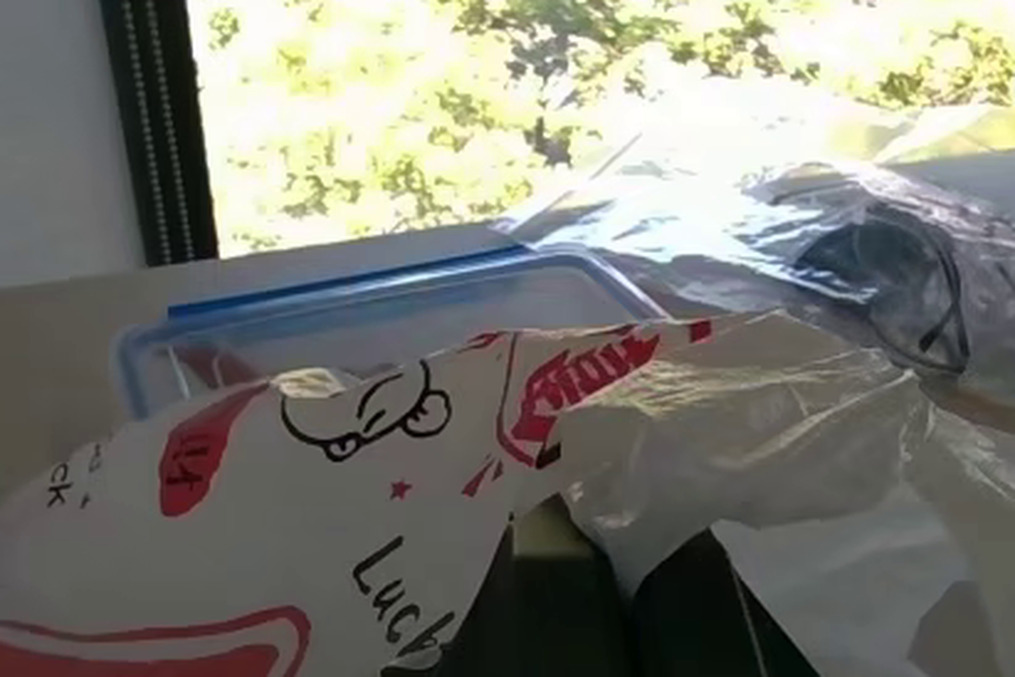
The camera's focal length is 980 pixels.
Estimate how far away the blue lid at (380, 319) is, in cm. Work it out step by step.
Real size: about 21.3 cm
Opposite edges: (120, 368), (618, 276)
Size in the image = sqrt((618 - 120)^2 + (368 - 276)^2) = 506 px
Depth = focal length * real size / size in the image = 980 * 21.3 / 506 = 41.3 cm
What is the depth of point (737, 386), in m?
0.091
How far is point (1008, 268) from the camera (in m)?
0.484
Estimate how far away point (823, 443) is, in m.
0.089
